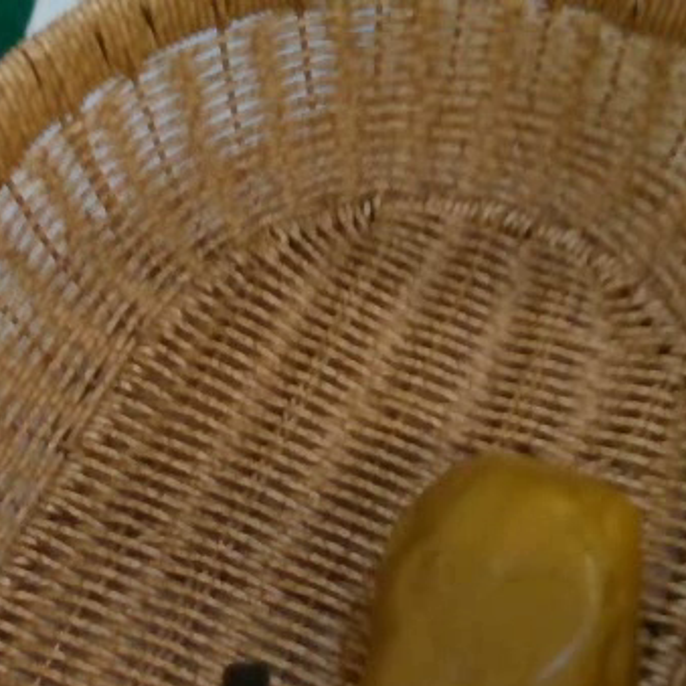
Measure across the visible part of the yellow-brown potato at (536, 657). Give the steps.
True size ≈ 5.6 cm
Opposite edges: (373, 633), (635, 672)
Size in the image = √((635 - 373)² + (672 - 633)²) = 265 px
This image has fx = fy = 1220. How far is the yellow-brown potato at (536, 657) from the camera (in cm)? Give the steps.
Depth = focal length × true size / size in the image = 1220 × 5.6 / 265 = 25.8 cm
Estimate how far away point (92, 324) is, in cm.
35.8
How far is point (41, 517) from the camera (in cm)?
33.6
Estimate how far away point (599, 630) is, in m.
0.255
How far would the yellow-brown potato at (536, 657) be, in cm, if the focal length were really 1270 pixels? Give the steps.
Depth = focal length × true size / size in the image = 1270 × 5.6 / 265 = 26.8 cm
